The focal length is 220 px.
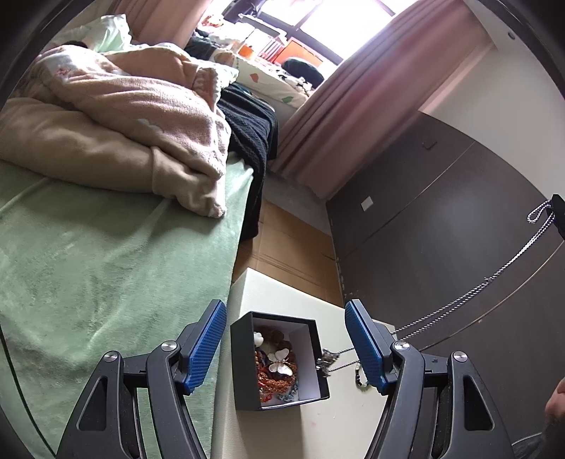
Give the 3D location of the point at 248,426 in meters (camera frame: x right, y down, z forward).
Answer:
(-0.042, 0.217, 0.190)

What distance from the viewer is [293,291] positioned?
38.2cm

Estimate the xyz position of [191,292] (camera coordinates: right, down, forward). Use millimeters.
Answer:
(-123, 63, 267)

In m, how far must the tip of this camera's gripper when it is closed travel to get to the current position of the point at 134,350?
0.185

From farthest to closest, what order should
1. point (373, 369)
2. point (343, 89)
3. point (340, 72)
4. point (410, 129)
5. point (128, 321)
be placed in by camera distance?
1. point (410, 129)
2. point (343, 89)
3. point (340, 72)
4. point (128, 321)
5. point (373, 369)

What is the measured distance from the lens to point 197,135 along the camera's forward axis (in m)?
0.338

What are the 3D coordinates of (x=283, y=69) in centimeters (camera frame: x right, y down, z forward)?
(-0.9, -141.2, 131.9)

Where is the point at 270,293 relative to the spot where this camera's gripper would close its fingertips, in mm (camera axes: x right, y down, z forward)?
(-22, 44, 218)

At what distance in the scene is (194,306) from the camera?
257 mm

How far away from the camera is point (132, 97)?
235mm

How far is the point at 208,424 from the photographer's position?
0.563 feet

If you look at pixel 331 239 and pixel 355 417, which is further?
pixel 331 239

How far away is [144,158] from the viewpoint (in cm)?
25.7

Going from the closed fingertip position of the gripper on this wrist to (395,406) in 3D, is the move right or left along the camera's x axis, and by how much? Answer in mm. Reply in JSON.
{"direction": "right", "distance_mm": 33}

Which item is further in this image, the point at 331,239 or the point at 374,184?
the point at 331,239

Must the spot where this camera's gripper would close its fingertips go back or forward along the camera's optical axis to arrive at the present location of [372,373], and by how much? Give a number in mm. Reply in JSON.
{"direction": "back", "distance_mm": 57}

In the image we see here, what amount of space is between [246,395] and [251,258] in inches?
32.02

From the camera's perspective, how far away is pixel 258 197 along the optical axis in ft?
2.612

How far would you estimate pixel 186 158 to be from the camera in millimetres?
312

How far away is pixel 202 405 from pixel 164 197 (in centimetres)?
30.1

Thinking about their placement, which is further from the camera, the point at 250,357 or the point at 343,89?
the point at 343,89

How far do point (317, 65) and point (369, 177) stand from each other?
1346 millimetres

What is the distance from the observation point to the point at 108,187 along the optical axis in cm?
24.6

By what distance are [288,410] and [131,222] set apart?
1.128ft

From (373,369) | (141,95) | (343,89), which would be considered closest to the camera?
(373,369)

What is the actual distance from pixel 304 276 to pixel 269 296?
800 millimetres

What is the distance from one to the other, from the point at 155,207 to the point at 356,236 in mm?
1250
